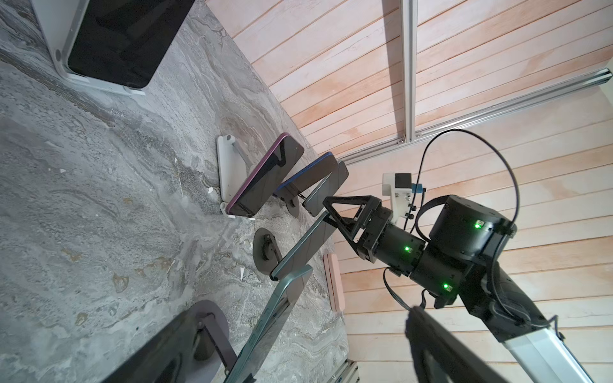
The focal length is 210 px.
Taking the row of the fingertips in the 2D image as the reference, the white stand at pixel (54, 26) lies above it.
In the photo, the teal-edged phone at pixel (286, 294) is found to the left of the gripper.
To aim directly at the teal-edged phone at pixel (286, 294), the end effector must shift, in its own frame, down.
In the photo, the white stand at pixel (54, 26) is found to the left of the gripper.
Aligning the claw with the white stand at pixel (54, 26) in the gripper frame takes 21.6cm to the left and 13.1cm up.
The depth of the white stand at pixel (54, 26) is 19.2cm.
